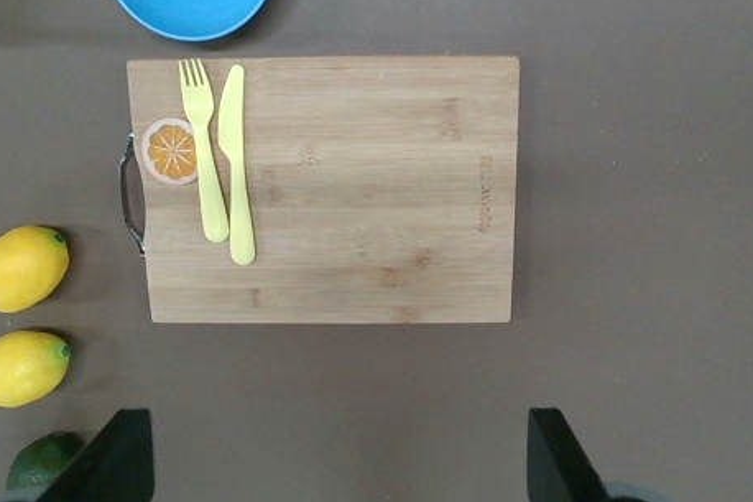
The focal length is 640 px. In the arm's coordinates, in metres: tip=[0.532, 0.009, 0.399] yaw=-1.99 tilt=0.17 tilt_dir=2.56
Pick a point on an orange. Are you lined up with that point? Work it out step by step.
Orange: pixel (170, 158)
Going straight down, the gripper lands at: (381, 140)
Error right in the picture ~ -0.181 m
Error up in the picture ~ -0.013 m
Picture right, in the arm's axes = (cos(yaw), sin(yaw)) = (cos(-1.99), sin(-1.99)) = (-0.407, -0.913)
Picture up, in the arm's axes = (-sin(yaw), cos(yaw)) = (0.913, -0.407)
Move = error right * picture right + error up * picture up = -0.181 * (-0.407, -0.913) + (-0.013) * (0.913, -0.407) = (0.062, 0.171) m
Target = tip + move = (0.532, 0.009) + (0.062, 0.171) = (0.594, 0.180) m
Distance to move = sqrt(0.062**2 + 0.171**2) = 0.182 m
Lined up (within 0.02 m)? 0.182 >= 0.02, so no
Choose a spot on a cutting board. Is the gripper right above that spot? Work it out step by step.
Cutting board: pixel (382, 157)
Going straight down, the gripper lands at: (381, 140)
Error right in the picture ~ 0.001 m
Error up in the picture ~ -0.015 m
Picture right, in the arm's axes = (cos(yaw), sin(yaw)) = (cos(-1.99), sin(-1.99)) = (-0.407, -0.913)
Picture up, in the arm's axes = (-sin(yaw), cos(yaw)) = (0.913, -0.407)
Move = error right * picture right + error up * picture up = 0.001 * (-0.407, -0.913) + (-0.015) * (0.913, -0.407) = (-0.014, 0.005) m
Target = tip + move = (0.532, 0.009) + (-0.014, 0.005) = (0.518, 0.014) m
Distance to move = sqrt((-0.014)**2 + 0.005**2) = 0.015 m
Lined up (within 0.02 m)? 0.015 < 0.02, so yes
